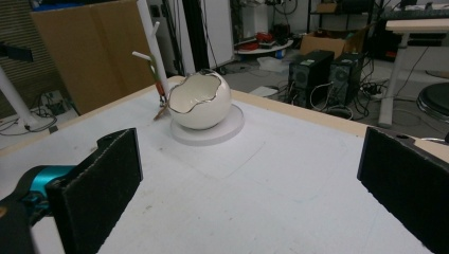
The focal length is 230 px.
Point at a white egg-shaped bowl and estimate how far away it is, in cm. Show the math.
Position in the image: (203, 113)
Edge pixels: (172, 115), (228, 87)
Size in pixels = sqrt((228 - 172)^2 + (115 - 87)^2) = 63 px
Real size ≈ 12.6 cm
Depth = focal length * real size / size in pixels = 230 * 12.6 / 63 = 46.0 cm
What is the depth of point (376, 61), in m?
2.33
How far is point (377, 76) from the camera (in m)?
2.04
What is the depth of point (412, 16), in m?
1.16
